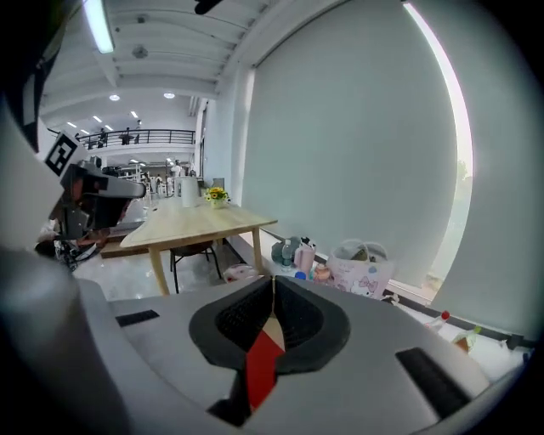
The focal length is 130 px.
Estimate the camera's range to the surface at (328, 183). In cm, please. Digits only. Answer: 72.9
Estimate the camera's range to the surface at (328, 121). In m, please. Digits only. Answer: 0.648
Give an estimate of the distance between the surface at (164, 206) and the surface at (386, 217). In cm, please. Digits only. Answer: 155.1
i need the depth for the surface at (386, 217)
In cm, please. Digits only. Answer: 49.9
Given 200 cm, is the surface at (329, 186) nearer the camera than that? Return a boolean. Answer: true
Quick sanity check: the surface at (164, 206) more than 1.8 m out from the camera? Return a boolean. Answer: false
